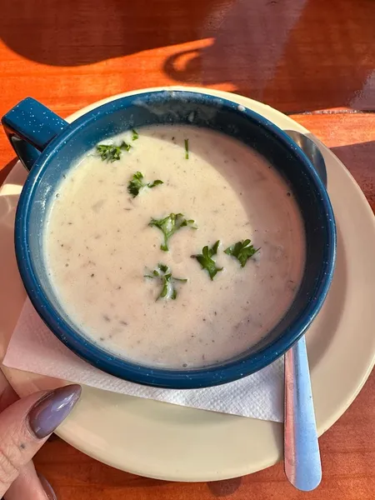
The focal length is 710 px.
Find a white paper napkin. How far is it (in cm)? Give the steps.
Pixel: (75, 369)
Endpoints: (10, 347), (282, 407)
Span in the image = sqrt((282 - 10)**2 + (407 - 347)**2) = 279 px
Real span ~ 12.2 cm
Distance = focal length * real span / span in the image = 710 * 12.2 / 279 = 31.0 cm
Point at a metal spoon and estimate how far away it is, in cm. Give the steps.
Pixel: (302, 385)
Endpoints: (299, 487), (307, 137)
Span in the image = sqrt((307 - 299)**2 + (487 - 137)**2) = 350 px
Real span ~ 14.8 cm
Distance = focal length * real span / span in the image = 710 * 14.8 / 350 = 30.0 cm
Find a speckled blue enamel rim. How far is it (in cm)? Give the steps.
Pixel: (143, 371)
Endpoints: (18, 211), (308, 326)
Span in the image = sqrt((308 - 18)**2 + (326 - 211)**2) = 312 px
Real span ~ 12.4 cm
Distance = focal length * real span / span in the image = 710 * 12.4 / 312 = 28.2 cm
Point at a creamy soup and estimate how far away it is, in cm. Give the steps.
Pixel: (132, 251)
Endpoints: (45, 236), (302, 258)
Span in the image = sqrt((302 - 45)**2 + (258 - 236)**2) = 258 px
Real span ~ 11.9 cm
Distance = focal length * real span / span in the image = 710 * 11.9 / 258 = 32.7 cm
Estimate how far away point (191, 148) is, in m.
0.357
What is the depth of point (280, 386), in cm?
31.2
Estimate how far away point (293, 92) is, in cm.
42.5
